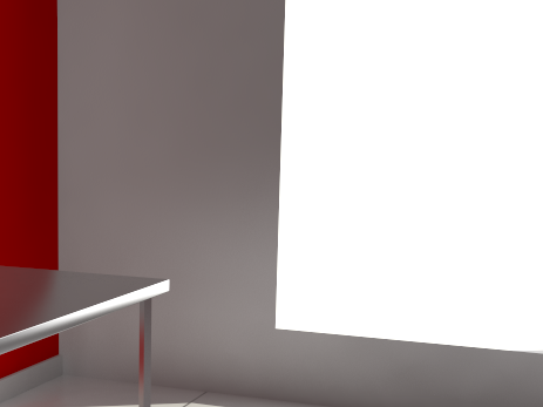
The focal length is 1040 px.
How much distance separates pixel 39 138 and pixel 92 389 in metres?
1.07

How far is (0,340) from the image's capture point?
212 centimetres

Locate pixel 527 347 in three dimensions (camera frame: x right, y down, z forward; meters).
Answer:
(0.97, 0.55, 4.00)

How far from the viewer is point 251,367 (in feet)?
14.0

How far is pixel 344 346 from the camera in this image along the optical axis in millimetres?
4139

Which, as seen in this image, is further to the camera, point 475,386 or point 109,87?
point 109,87

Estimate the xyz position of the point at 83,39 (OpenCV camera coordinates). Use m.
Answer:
(-0.79, -0.69, 4.39)

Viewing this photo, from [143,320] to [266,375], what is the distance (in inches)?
55.4

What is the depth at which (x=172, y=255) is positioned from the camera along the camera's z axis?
4334 mm

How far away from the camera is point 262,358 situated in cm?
425

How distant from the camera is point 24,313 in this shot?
239 centimetres

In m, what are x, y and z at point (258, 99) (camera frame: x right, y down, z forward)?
(-0.05, -0.41, 4.17)

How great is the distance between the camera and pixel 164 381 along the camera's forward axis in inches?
173

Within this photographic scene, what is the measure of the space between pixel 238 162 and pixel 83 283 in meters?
1.46

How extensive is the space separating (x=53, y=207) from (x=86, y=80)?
1.82 feet

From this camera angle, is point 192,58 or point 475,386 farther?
point 192,58

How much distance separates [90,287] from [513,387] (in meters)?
1.88

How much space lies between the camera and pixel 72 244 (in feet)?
14.7

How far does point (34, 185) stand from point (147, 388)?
1.59m

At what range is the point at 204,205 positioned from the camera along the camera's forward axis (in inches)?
168
